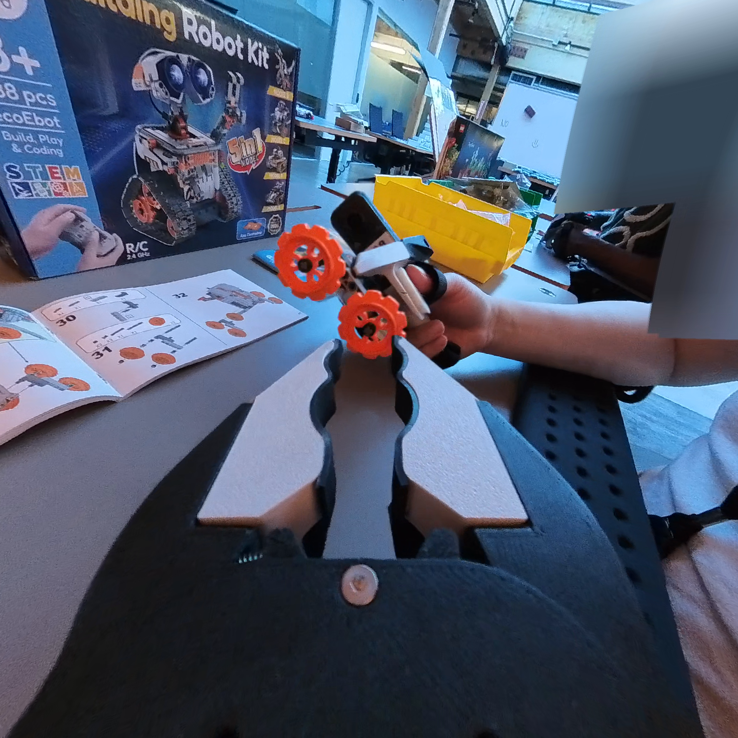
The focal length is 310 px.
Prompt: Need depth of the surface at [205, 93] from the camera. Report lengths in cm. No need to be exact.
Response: I'd estimate 31 cm.

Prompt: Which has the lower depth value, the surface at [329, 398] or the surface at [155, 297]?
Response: It's the surface at [329, 398].

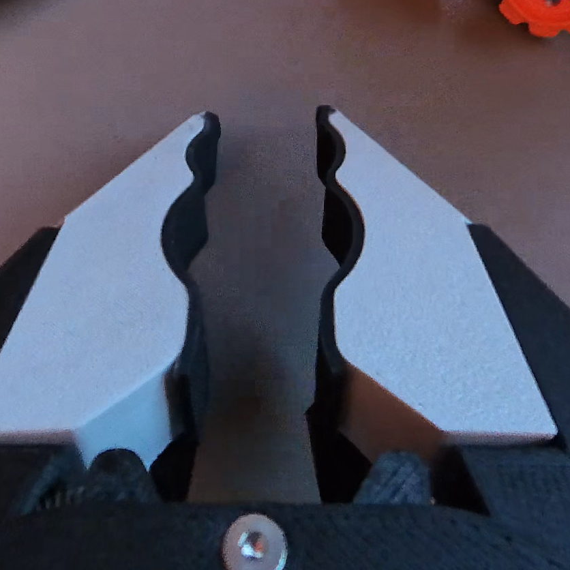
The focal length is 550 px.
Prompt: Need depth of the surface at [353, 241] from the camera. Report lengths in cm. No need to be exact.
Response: I'd estimate 10 cm.

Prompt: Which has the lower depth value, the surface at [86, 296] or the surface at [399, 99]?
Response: It's the surface at [86, 296].

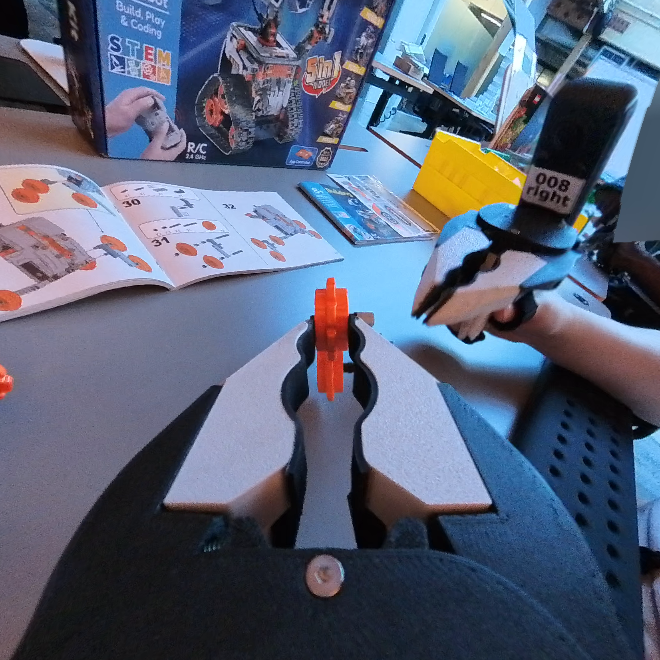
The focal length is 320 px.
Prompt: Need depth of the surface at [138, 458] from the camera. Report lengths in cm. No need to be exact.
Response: I'd estimate 7 cm.

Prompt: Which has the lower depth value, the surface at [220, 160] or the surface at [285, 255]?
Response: It's the surface at [285, 255].

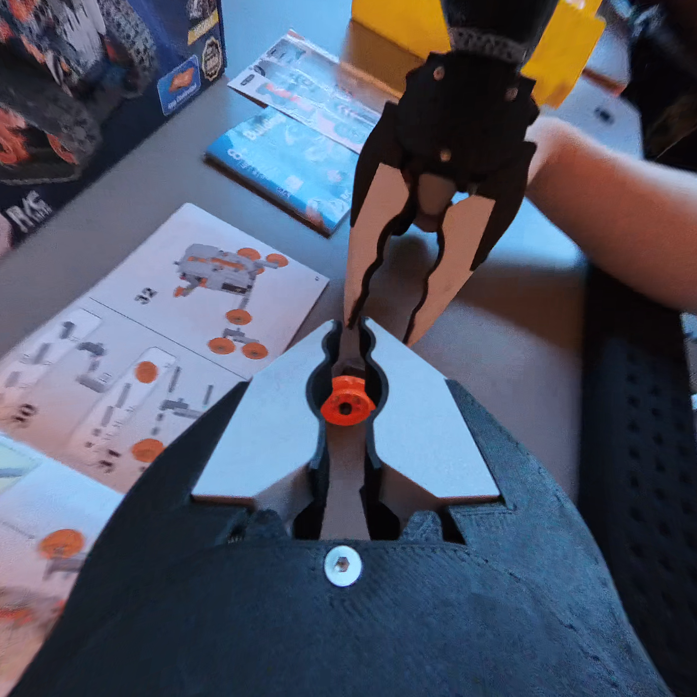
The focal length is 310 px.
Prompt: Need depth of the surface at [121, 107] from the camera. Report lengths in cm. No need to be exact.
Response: I'd estimate 22 cm.

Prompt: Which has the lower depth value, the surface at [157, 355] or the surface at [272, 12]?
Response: It's the surface at [157, 355].

